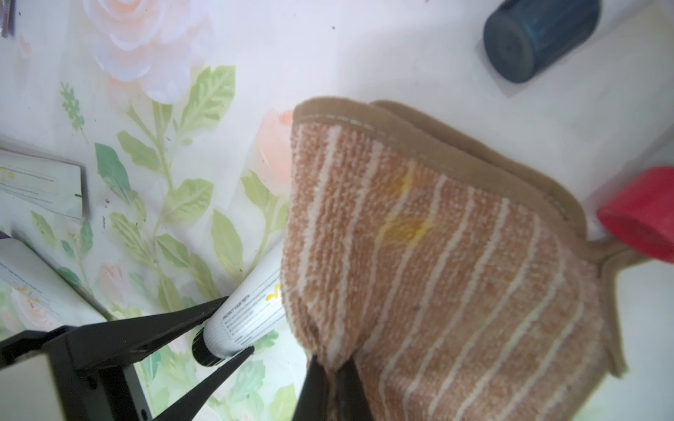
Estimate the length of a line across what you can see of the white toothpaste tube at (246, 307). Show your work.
True size ≈ 3.6 cm
Edges: (231, 294), (271, 329)
Size in pixels = √((271 − 231)² + (329 − 294)²) = 53 px
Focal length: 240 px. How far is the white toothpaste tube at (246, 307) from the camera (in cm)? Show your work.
Distance from the camera = focal length × true size / size in pixels = 240 × 3.6 / 53 = 16.3 cm
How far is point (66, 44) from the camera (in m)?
0.185
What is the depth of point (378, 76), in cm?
12.2
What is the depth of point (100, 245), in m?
0.225
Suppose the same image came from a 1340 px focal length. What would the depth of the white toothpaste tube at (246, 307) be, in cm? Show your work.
Distance from the camera = focal length × true size / size in pixels = 1340 × 3.6 / 53 = 91.0 cm
